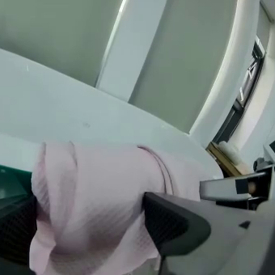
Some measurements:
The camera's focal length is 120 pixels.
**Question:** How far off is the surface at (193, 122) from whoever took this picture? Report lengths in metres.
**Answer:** 1.306 m

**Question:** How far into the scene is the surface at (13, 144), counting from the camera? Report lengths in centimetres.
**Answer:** 41.3 cm

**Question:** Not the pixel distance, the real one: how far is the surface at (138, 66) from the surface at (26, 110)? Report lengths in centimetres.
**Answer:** 69.8 cm

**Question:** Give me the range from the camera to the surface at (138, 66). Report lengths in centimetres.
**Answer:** 69.7 cm

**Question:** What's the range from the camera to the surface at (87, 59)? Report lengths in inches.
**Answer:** 26.5 in

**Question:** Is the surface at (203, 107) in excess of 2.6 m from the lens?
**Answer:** no

